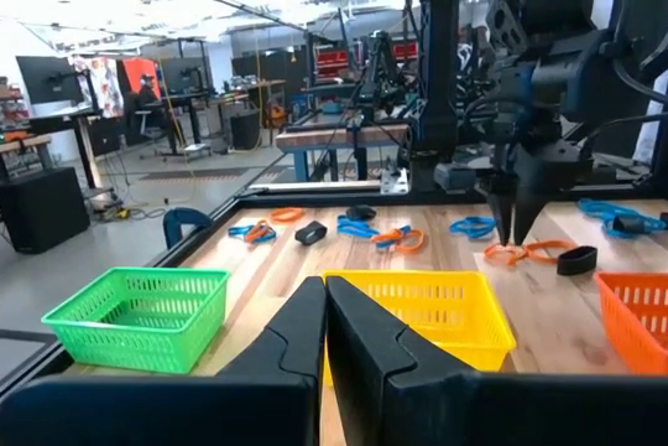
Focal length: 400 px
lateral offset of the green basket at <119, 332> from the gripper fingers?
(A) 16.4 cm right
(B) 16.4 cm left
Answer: (B)
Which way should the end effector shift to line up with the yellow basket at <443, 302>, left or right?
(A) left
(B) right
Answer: (B)
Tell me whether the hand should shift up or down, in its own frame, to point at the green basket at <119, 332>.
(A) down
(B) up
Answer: (A)
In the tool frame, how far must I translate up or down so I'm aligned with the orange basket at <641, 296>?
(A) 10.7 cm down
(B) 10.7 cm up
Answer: (A)
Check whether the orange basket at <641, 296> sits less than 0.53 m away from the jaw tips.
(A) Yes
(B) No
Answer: (A)
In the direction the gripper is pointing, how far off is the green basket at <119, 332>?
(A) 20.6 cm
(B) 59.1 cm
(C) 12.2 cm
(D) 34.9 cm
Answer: (A)
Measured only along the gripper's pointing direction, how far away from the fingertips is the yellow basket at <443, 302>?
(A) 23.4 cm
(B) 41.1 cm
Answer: (A)
